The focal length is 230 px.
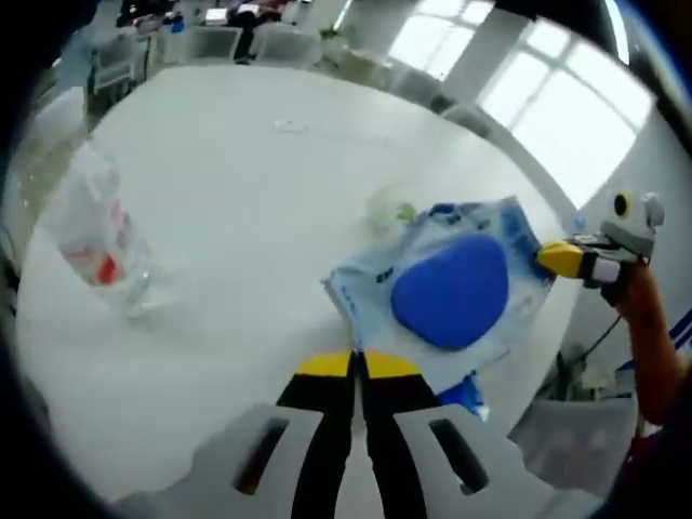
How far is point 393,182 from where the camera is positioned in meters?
0.376

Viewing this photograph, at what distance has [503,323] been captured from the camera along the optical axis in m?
0.152

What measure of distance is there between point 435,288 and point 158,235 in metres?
0.257

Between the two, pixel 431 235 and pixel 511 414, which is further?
pixel 511 414

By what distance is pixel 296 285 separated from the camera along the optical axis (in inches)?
8.04

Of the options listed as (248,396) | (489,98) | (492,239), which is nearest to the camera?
(248,396)

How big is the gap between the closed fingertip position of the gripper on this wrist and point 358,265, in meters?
0.046

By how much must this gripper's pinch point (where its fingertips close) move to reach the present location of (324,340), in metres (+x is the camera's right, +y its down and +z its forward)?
(-0.023, 0.023, 0.062)

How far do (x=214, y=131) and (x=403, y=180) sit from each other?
1.136ft

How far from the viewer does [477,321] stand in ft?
0.472

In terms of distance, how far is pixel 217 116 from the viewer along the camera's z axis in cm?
31.6

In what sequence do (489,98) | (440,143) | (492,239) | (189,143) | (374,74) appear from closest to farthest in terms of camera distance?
(492,239) < (189,143) < (440,143) < (489,98) < (374,74)

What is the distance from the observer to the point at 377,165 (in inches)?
15.35

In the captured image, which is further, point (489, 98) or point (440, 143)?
point (489, 98)

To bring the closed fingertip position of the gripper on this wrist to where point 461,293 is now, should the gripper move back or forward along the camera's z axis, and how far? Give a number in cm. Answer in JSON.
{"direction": "forward", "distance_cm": 2.2}

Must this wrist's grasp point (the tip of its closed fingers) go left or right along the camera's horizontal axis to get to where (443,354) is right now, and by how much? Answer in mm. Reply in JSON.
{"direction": "right", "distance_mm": 64}

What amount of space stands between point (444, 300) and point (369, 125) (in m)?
0.500

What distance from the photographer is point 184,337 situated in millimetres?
136

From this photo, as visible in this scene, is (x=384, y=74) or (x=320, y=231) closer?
(x=320, y=231)

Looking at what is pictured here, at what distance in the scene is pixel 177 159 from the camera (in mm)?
228

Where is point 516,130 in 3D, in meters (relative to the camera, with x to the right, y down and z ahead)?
(1.725, -1.320, 1.736)

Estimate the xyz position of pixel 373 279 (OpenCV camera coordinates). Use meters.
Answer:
(0.011, 0.016, 0.141)

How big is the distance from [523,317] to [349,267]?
6.10 inches

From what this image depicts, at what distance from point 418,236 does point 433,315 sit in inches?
2.23

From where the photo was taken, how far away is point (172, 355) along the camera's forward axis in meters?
0.122

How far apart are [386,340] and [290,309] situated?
0.094 metres

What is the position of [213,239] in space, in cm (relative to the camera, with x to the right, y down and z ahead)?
(-13.9, -1.4, 19.5)
